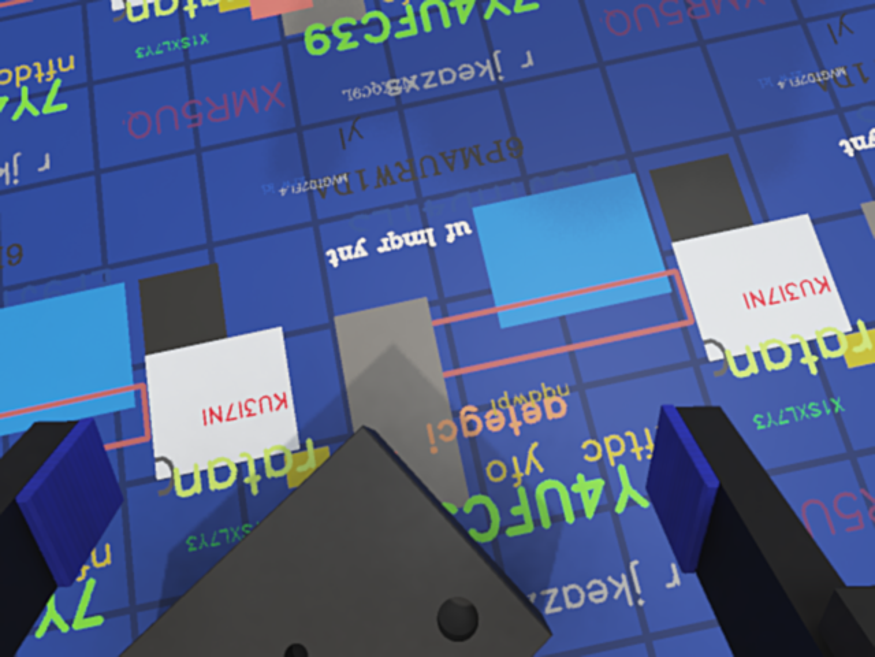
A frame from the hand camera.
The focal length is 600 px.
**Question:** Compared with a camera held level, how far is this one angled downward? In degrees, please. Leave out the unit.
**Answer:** 77

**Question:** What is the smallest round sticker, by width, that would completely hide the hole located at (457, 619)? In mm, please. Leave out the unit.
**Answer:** 10

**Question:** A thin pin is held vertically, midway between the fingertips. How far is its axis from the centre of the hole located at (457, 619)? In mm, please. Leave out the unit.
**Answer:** 38

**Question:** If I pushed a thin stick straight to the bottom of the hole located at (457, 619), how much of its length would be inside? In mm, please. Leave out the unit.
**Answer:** 6

